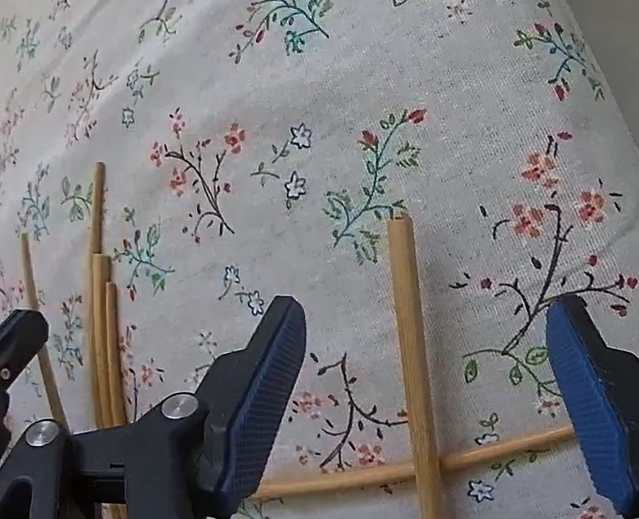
**Question:** Pick the nearer of the spot at pixel 624,110 and the spot at pixel 368,142.
**Answer:** The spot at pixel 368,142.

**Question:** Pick the nearer of the spot at pixel 543,503 and the spot at pixel 303,123.
**Answer:** The spot at pixel 543,503.

**Question:** Does the gap between the lens and the spot at pixel 529,467 exceed 0.081 metres? Reply YES or NO.
**Answer:** YES.

**Question:** What's the camera depth reading for the spot at pixel 471,214?
**Answer:** Around 0.149 metres.

**Question:** Let me know the depth of the spot at pixel 434,337.
**Answer:** Around 0.159 metres.

**Question:** For the log: distance between the spot at pixel 543,503 and the spot at pixel 434,337?
**Answer:** Around 0.070 metres.

**Question:** How far would I have to move to get from the spot at pixel 471,214 to the spot at pixel 303,123 in a straight line?
**Answer:** Around 0.070 metres.

**Question:** Judging from the image, how far is the spot at pixel 624,110 from the spot at pixel 368,142?
**Answer:** Around 0.353 metres.

